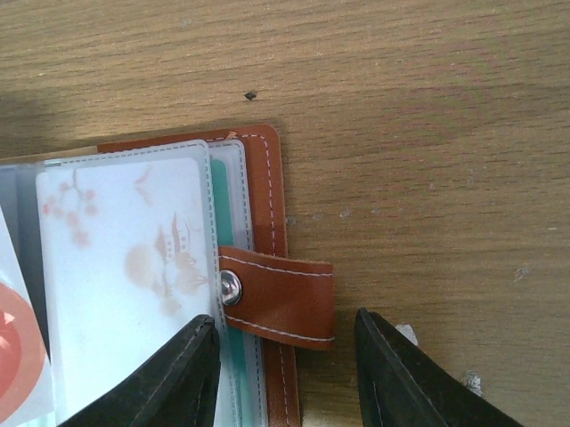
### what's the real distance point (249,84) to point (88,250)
about 2.7 in

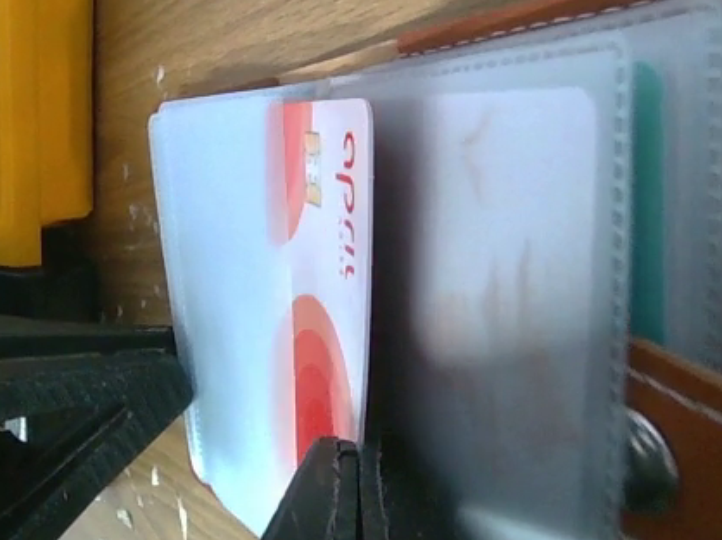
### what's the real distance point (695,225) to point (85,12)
about 8.7 in

